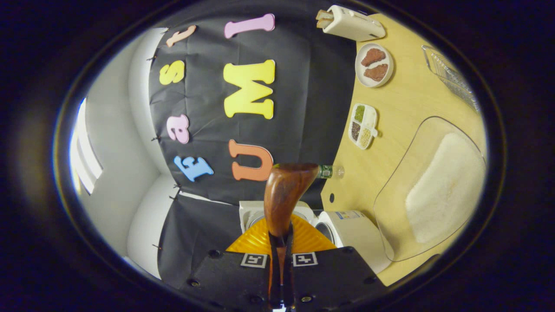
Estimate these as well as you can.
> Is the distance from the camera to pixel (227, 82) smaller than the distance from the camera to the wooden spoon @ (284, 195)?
No.
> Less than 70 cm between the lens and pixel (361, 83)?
Yes.
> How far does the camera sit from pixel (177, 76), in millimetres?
About 542 mm.
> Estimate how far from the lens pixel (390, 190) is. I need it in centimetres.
About 27.9 cm.
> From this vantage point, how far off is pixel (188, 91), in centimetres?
About 61.3 cm.
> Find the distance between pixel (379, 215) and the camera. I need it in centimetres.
About 29.9 cm.
